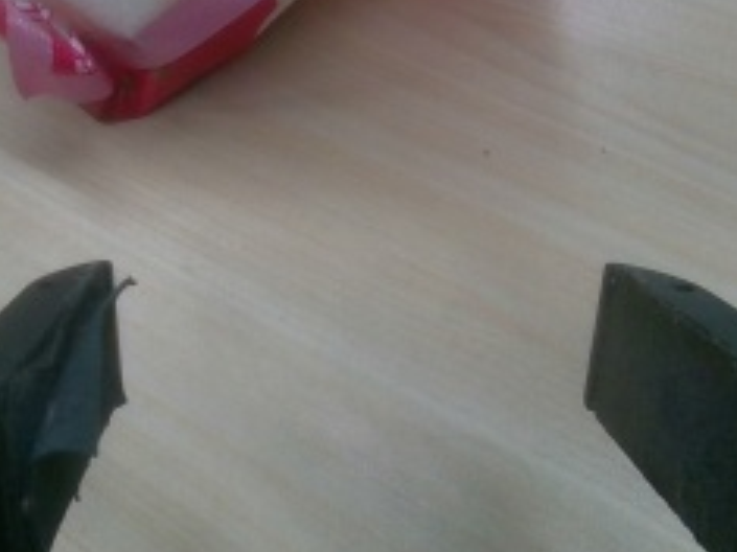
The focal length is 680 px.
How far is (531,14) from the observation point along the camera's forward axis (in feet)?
0.659

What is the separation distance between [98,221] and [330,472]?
0.079m

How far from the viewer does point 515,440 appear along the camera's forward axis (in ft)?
0.442

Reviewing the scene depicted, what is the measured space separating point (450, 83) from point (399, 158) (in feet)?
0.099

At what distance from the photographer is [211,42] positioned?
0.154 metres

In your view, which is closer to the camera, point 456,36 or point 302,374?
point 302,374

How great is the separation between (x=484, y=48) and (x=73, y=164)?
0.378ft

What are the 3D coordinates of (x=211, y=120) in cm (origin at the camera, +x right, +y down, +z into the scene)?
(-4.1, -4.0, 17.2)

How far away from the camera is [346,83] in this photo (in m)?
0.182

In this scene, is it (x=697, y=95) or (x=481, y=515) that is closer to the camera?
(x=481, y=515)

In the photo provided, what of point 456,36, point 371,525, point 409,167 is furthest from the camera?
point 456,36

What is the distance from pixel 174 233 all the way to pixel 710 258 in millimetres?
120

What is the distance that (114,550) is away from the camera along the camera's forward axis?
118 millimetres

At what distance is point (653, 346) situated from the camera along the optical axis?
8.9cm

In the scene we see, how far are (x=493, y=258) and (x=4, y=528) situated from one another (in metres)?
0.117

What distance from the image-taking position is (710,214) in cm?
16.7

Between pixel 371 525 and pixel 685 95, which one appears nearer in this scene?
pixel 371 525

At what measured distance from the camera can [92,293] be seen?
0.084m

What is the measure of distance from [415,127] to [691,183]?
0.067 meters

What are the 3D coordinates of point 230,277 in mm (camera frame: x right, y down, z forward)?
(-31, 0, 149)

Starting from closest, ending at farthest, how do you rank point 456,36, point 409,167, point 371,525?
point 371,525
point 409,167
point 456,36

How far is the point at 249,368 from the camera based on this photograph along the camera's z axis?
13.8 cm

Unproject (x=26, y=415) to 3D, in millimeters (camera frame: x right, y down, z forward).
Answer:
(-34, 14, 64)
